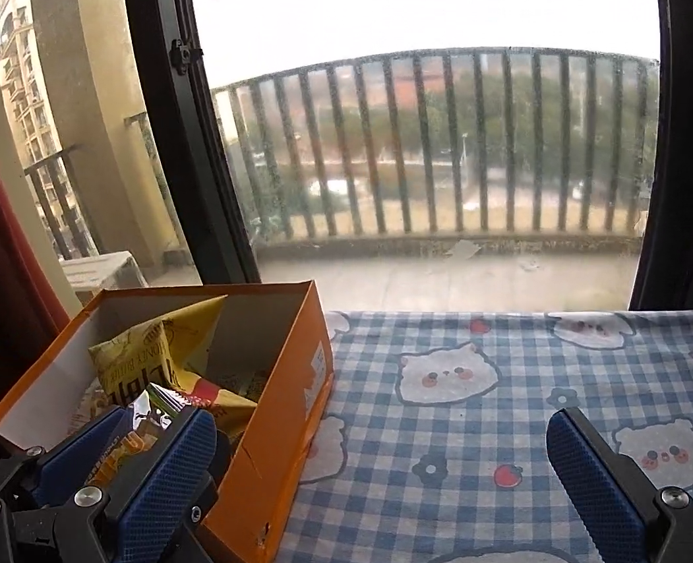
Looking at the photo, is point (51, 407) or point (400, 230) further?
point (400, 230)

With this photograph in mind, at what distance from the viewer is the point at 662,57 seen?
37.8 cm

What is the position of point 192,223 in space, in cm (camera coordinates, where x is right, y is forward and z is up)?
(-26.6, 66.3, 10.0)

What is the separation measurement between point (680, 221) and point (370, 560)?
0.623 meters

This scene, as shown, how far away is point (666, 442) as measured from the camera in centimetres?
25.7

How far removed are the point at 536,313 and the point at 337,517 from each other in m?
0.319

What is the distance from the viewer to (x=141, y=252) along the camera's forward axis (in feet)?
7.982

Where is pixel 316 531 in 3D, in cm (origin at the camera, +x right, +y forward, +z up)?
(-2.7, 27.6, -19.5)

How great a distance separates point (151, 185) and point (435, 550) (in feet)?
8.748

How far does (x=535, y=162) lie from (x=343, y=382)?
1.399 ft

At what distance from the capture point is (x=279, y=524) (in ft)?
0.899

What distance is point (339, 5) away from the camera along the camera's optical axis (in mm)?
488

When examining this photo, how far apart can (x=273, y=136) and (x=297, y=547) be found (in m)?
0.581

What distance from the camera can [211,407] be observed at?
0.257 meters

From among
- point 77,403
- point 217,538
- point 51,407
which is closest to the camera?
point 217,538

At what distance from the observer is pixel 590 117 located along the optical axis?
0.481m

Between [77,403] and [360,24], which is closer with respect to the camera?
[77,403]

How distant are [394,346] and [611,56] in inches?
20.05

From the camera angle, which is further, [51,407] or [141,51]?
[141,51]

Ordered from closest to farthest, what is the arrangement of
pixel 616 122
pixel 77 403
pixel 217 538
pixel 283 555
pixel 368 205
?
pixel 217 538 < pixel 283 555 < pixel 77 403 < pixel 616 122 < pixel 368 205

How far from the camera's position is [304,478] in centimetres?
32.1

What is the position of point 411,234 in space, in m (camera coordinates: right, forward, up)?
(0.109, 0.672, 0.079)

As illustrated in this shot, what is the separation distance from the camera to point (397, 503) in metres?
0.286
